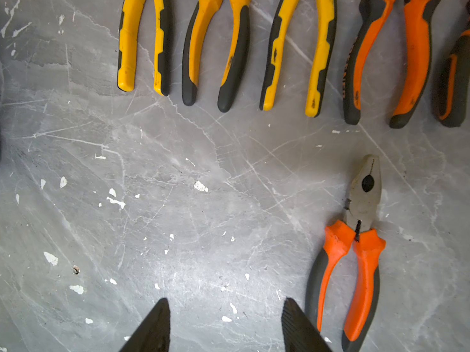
Determine the lateral and vertical displacement of the end effector required to align it with the orange-handled long-nose pliers at (375, 19) in the gripper's frame.
Right: 11.4 cm / up: 12.2 cm.
Along the gripper frame's vertical axis, how far is the yellow-handled pliers at (318, 88) from where the gripper points?
Up: 7.8 cm.
how much to nudge the hand left or right for the yellow-handled pliers at (318, 88)
Right: 7.7 cm.
